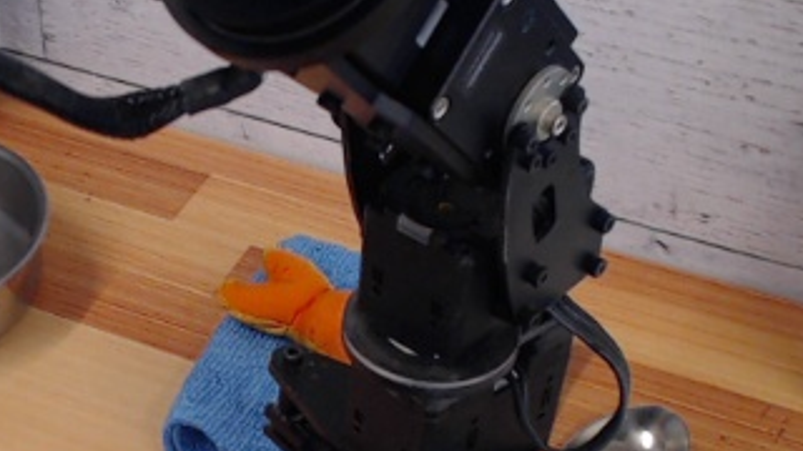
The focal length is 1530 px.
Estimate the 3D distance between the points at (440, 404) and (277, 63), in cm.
12.2
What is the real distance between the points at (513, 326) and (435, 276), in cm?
2.2
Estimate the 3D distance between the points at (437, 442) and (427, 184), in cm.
6.1
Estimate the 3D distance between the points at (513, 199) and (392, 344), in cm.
5.6
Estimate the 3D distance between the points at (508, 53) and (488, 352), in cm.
8.2
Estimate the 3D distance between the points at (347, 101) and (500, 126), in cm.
2.9
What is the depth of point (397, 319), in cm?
33.4
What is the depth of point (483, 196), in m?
0.321
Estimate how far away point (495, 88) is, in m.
0.275
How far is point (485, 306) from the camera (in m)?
0.326
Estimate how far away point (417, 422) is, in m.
0.343
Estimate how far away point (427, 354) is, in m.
0.332
